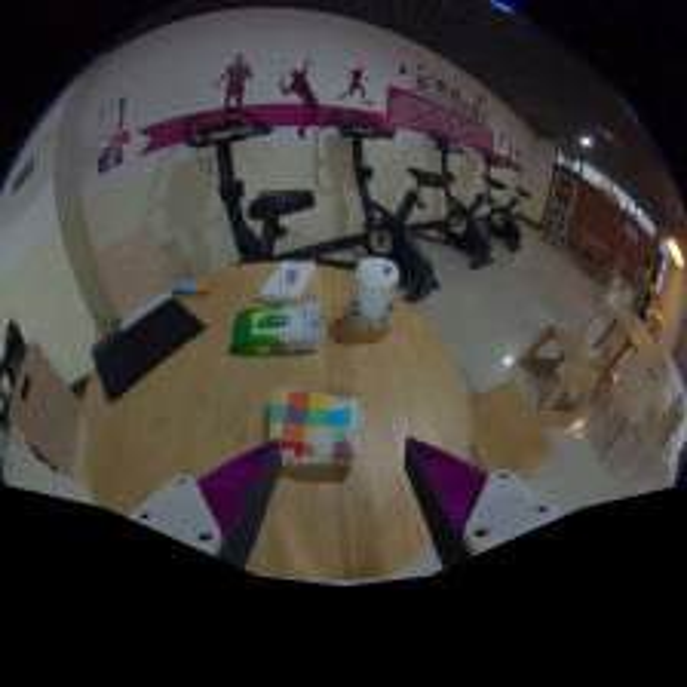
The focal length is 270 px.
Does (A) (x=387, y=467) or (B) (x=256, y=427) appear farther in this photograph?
(B) (x=256, y=427)

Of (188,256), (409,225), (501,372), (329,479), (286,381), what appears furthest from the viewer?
(409,225)

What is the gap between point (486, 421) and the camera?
2.745ft

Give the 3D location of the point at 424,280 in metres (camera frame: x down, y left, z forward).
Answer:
(-0.481, -0.629, 1.987)

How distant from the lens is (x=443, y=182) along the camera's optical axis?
1.525m

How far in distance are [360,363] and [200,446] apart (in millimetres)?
351

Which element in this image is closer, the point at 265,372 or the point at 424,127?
the point at 265,372

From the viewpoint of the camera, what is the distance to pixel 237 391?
48.2cm

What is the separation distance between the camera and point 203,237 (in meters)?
1.813

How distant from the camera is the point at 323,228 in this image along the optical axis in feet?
8.125

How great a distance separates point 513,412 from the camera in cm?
86.0

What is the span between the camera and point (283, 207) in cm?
96.4

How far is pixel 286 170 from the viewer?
184.9 cm

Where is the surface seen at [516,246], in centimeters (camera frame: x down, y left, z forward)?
(-151.9, -274.5, 340.9)

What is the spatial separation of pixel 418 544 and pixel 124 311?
159.2 cm

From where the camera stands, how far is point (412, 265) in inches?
79.26

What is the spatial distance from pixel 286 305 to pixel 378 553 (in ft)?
1.923

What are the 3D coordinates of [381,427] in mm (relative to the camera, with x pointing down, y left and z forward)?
(148, -66, 449)

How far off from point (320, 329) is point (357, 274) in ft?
0.452

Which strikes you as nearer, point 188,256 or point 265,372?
point 265,372

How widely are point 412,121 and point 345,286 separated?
2725mm

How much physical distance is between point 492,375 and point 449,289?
1.025m

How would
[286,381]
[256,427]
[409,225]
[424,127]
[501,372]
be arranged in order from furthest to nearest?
[409,225] > [424,127] > [501,372] > [286,381] > [256,427]
